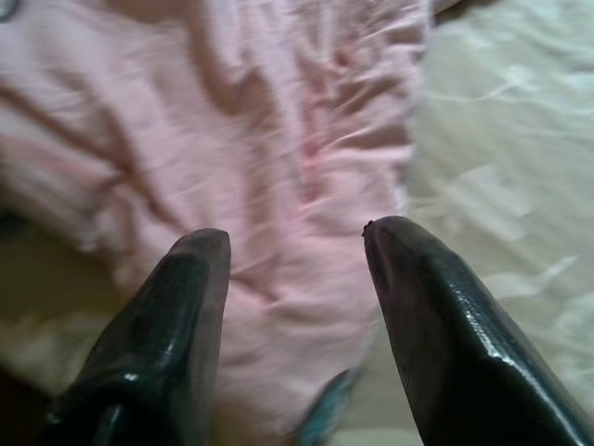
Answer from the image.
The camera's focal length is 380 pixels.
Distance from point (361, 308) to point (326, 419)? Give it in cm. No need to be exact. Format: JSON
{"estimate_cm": 5}
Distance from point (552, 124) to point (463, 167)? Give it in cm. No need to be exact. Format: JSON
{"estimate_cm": 7}
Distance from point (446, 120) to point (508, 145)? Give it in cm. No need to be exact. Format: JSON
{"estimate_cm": 4}
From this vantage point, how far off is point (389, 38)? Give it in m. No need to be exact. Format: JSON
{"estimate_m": 0.21}
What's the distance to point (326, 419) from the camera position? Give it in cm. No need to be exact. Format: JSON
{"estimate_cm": 15}
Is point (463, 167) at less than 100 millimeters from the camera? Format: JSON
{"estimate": false}
